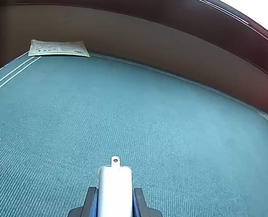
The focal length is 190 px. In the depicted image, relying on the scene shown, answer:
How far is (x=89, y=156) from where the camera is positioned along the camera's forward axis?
7.15 inches

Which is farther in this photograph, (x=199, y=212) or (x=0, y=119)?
(x=0, y=119)

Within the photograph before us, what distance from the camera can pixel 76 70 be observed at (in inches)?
13.76

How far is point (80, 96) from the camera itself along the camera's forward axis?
275 mm

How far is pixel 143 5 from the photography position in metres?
0.480

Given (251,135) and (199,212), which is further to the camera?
(251,135)

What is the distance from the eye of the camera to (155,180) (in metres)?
0.179

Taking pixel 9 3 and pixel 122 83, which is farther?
pixel 9 3

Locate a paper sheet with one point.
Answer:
(59,48)

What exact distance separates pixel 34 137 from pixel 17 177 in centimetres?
5.6

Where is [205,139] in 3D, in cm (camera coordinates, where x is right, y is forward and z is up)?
(11.2, 27.5, -4.4)

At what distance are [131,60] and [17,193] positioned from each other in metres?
0.442

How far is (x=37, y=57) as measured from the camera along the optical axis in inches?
14.58

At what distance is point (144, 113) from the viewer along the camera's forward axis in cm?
28.4

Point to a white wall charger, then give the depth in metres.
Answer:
(114,206), 0.096 metres

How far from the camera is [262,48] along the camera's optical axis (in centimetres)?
51.2

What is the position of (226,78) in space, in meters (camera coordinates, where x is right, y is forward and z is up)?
(0.301, 0.562, 0.108)

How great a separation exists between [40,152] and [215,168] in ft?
0.697

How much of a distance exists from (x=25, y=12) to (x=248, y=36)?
2.281ft
